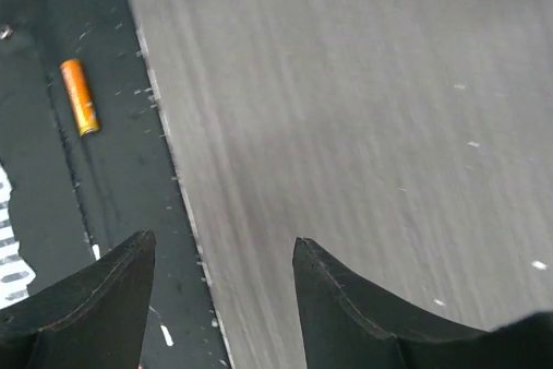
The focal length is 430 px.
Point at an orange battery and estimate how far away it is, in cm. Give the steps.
Pixel: (72, 71)
Edge pixels: (69, 60), (89, 132)
Span in the image = √((89 − 69)² + (132 − 60)²) = 75 px
Physical span ≈ 4.3 cm
Distance from the camera = focal length × physical span / span in the image = 430 × 4.3 / 75 = 24.7 cm
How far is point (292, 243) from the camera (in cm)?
25.0
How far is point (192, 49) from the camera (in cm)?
25.2
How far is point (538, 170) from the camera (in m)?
0.25
